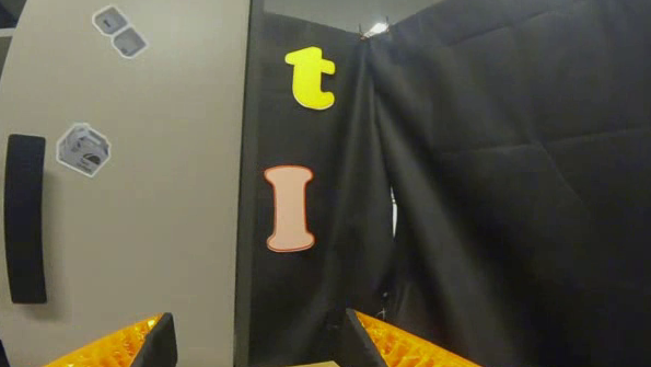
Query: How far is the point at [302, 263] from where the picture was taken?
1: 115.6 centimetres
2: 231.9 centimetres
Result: 1
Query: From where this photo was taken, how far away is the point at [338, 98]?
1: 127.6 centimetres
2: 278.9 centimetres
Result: 1
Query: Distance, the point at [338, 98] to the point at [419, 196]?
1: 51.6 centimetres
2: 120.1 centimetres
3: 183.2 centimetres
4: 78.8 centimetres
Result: 1
